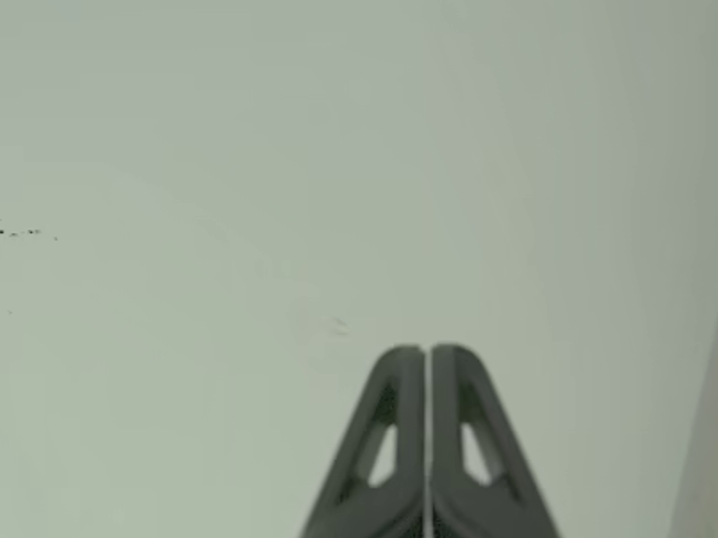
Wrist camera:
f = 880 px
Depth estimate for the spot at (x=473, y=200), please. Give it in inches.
25.5
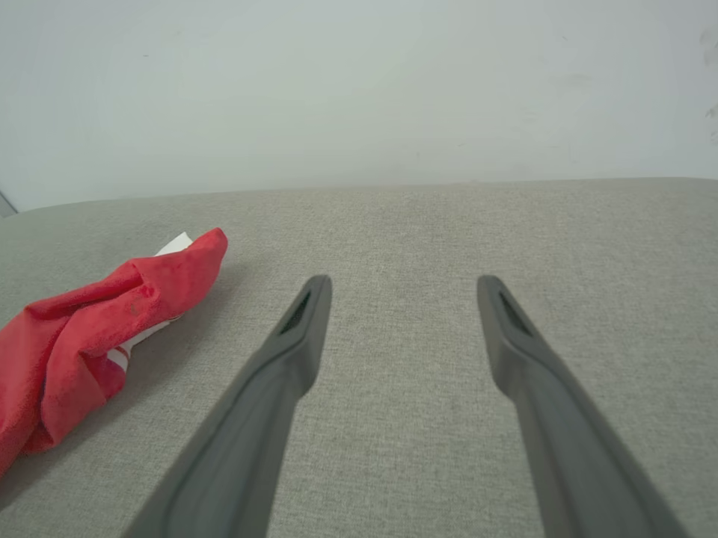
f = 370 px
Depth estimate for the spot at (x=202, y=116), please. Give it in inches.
24.9
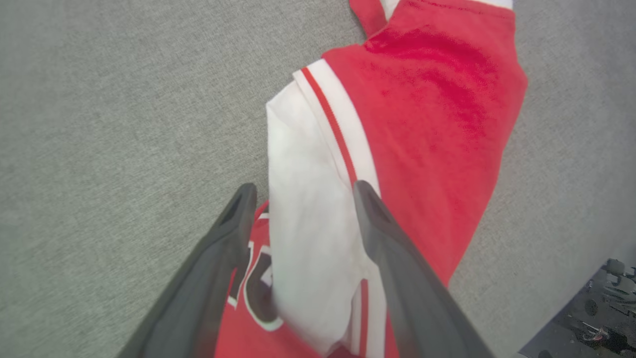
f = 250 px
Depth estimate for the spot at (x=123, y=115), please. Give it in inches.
5.9
